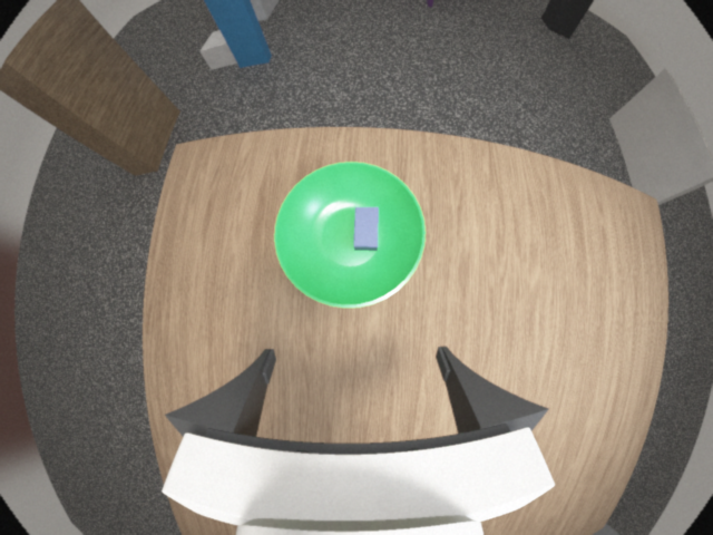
What distance separates the block located at (x=365, y=229) from the camera?
(1) 20 centimeters
(2) 31 centimeters
2
Judging from the image, how far is the bowl located at (x=329, y=235) from the block located at (x=365, y=229)?
(1) 3 centimeters
(2) 5 centimeters
(3) 1 centimeter
(4) 12 centimeters
2
distance camera pixel (x=352, y=441)
(1) 15 centimeters
(2) 30 centimeters
(3) 7 centimeters
2
What's the camera depth reading for the bowl located at (x=329, y=235)?
(1) 34 centimeters
(2) 74 centimeters
(3) 50 centimeters
1
10 centimeters: is pixel (x=364, y=183) farther than that from the camera?
(1) No
(2) Yes
2
Distance, pixel (x=247, y=217) to pixel (x=352, y=441)?
(1) 66 centimeters
(2) 125 centimeters
(3) 35 centimeters
(4) 18 centimeters
3
Distance, pixel (x=469, y=360) to pixel (x=403, y=302)?
(1) 20 centimeters
(2) 7 centimeters
(3) 12 centimeters
3
Tell me the distance from the viewpoint to pixel (x=469, y=360).
(1) 31 centimeters
(2) 22 centimeters
1
